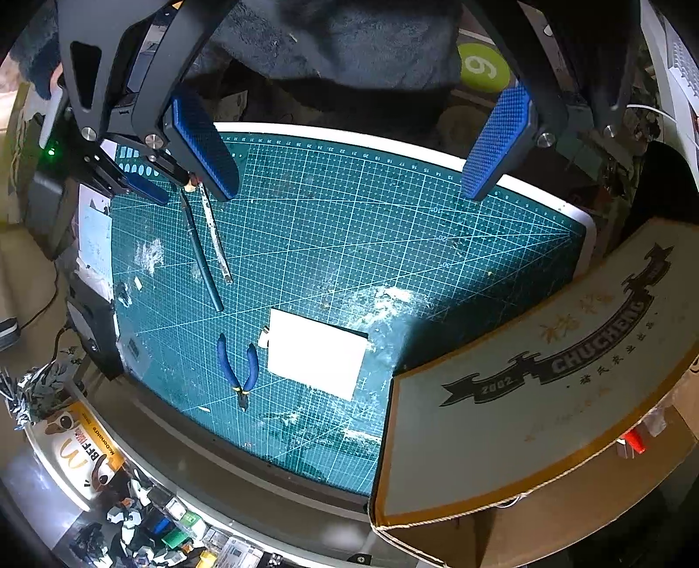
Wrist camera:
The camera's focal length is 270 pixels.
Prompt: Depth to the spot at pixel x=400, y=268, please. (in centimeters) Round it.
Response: 21 centimetres

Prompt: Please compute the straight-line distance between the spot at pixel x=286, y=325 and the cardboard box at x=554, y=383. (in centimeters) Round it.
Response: 23 centimetres

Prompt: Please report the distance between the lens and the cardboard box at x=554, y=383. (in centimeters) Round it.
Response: 11 centimetres

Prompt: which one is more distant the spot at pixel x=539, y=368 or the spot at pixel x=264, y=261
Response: the spot at pixel x=264, y=261

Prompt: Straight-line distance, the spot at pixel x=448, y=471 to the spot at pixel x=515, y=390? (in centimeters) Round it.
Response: 6 centimetres

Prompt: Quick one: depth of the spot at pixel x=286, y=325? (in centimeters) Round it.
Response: 25 centimetres

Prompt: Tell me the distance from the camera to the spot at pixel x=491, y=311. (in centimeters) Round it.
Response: 21 centimetres

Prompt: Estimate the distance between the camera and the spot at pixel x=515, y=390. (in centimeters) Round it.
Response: 13 centimetres

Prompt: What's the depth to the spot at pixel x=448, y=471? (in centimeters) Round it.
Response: 11 centimetres

